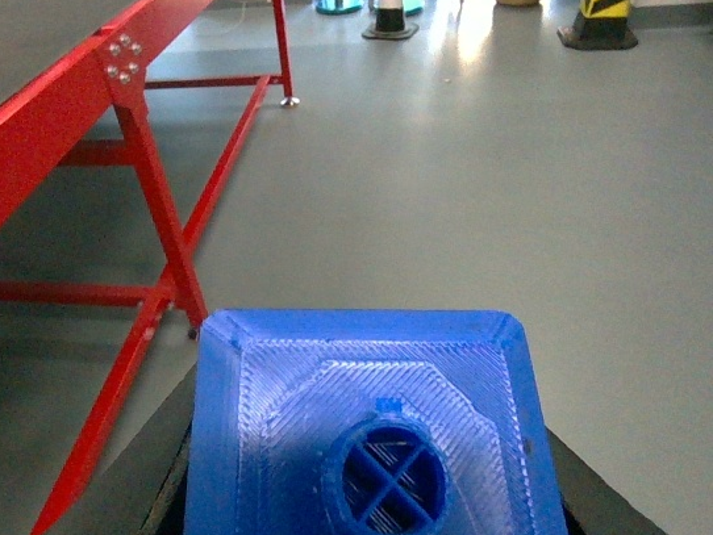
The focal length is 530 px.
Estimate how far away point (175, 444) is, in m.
0.067
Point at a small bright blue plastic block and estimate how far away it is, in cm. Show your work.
Pixel: (366, 430)
Opposite edges: (194, 429), (543, 429)
Span in the image = 543 − 194 = 349 px
Actual span ≈ 4.5 cm
Distance = focal length × actual span ÷ span in the image = 530 × 4.5 ÷ 349 = 6.8 cm
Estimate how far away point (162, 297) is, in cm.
134.4
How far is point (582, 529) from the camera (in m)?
0.062
